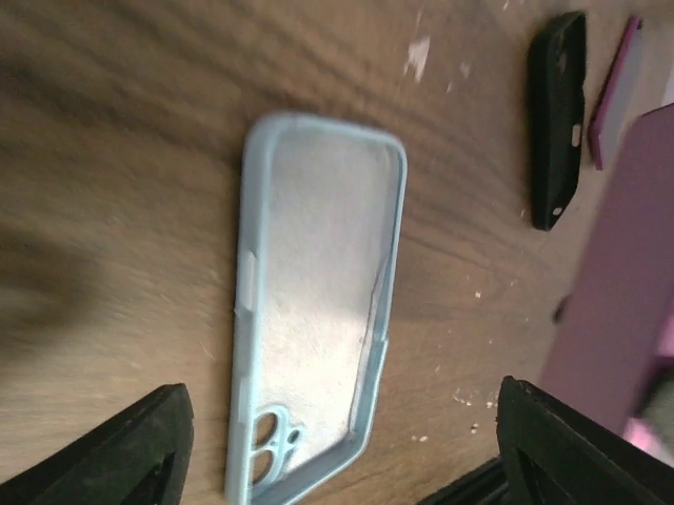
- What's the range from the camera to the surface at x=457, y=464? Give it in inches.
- The surface at x=457, y=464 sits about 13.3 inches away.
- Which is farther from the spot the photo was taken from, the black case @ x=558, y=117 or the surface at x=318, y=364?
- I'd go with the black case @ x=558, y=117.
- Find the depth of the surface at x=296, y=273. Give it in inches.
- Roughly 6.2 inches from the viewpoint.
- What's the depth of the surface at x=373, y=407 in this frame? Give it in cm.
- Estimated at 21.7 centimetres.
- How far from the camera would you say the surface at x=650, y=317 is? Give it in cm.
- Somewhere near 11.3 centimetres.
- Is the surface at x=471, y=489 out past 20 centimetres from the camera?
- yes
